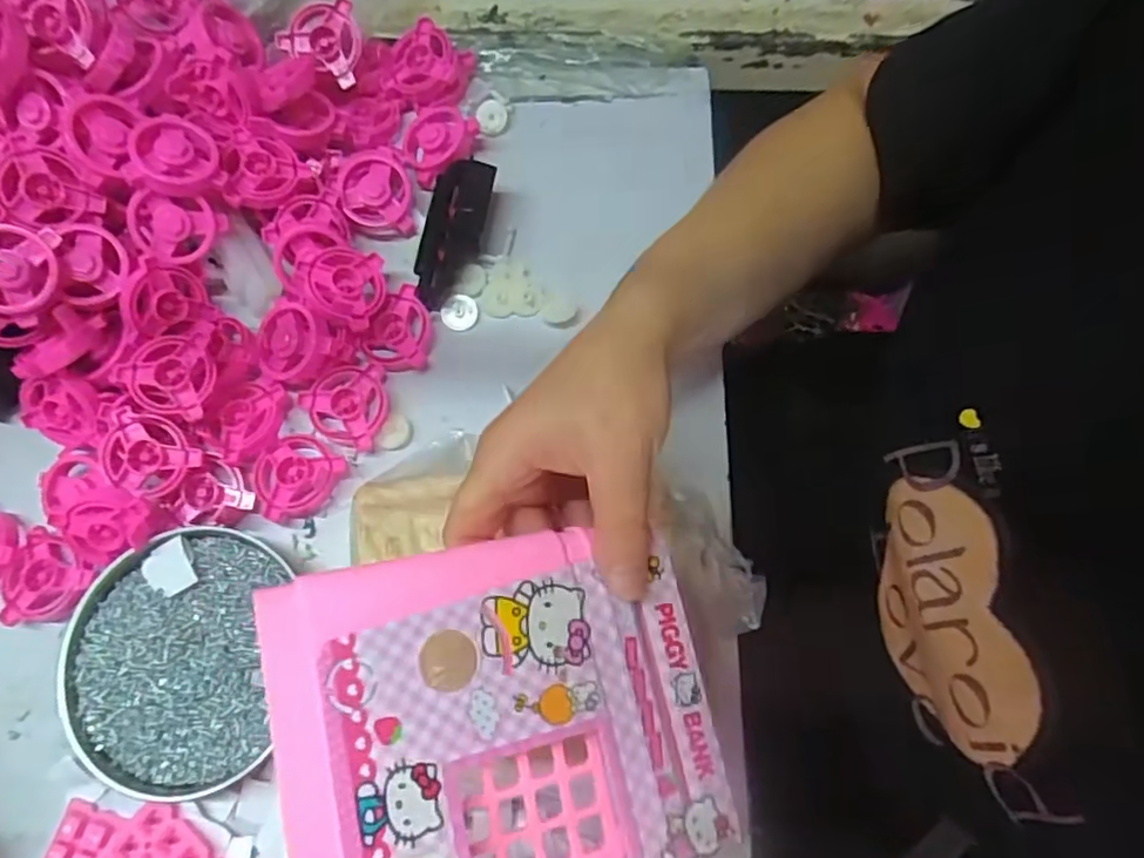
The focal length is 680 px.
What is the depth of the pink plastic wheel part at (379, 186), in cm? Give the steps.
Opposite edges: (376, 148), (376, 236)
Real size ≈ 5.9 cm
Size in pixels = 236 − 148 = 88 px
Distance = focal length × real size ÷ size in pixels = 680 × 5.9 ÷ 88 = 45.6 cm
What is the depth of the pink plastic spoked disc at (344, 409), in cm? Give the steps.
Opposite edges: (297, 403), (389, 403)
Real size ≈ 5.6 cm
Size in pixels = 389 − 297 = 92 px
Distance = focal length × real size ÷ size in pixels = 680 × 5.6 ÷ 92 = 41.4 cm
